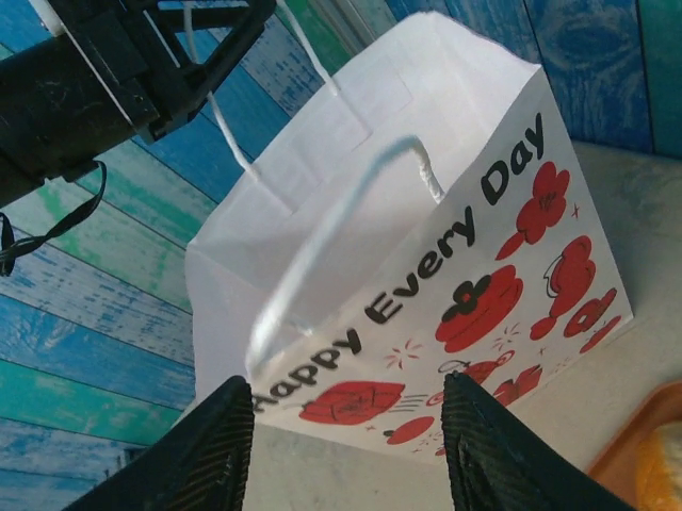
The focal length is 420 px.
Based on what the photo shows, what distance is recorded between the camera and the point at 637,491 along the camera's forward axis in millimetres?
267

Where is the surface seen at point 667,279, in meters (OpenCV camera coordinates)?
(0.264, 0.021, 0.334)

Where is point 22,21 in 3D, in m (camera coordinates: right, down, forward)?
(-0.325, -0.236, 0.423)

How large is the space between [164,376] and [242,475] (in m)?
0.646

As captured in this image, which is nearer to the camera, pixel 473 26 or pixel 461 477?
pixel 461 477

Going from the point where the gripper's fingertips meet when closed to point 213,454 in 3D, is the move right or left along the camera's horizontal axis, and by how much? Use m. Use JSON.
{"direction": "left", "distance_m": 0.023}

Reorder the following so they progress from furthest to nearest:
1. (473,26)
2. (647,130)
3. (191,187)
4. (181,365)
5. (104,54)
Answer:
(181,365), (191,187), (473,26), (647,130), (104,54)

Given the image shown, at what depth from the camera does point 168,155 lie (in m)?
0.540

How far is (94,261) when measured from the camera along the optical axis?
54.2 centimetres

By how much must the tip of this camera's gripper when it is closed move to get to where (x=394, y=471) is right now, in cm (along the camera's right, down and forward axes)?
(4.9, 17.4, 29.7)

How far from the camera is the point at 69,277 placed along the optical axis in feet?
1.753

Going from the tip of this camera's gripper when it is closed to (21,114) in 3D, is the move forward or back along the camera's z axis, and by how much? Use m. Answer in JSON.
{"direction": "forward", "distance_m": 0.094}

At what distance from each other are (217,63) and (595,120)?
403 mm

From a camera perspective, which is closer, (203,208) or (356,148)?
(356,148)

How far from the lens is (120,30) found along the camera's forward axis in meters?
0.179

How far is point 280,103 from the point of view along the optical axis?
590mm

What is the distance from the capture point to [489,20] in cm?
42.3

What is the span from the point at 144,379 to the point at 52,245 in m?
0.252

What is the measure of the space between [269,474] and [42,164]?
1.358 ft

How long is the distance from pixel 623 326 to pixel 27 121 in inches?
16.51

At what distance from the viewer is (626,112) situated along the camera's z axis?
398mm

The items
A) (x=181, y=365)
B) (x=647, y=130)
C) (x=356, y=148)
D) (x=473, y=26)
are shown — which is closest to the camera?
(x=356, y=148)

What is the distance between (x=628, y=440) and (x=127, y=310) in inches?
23.22

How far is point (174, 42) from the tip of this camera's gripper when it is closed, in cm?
18.6

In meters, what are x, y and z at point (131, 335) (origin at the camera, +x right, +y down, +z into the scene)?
(-0.306, 0.121, 0.606)

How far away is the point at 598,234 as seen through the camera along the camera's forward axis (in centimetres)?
24.2
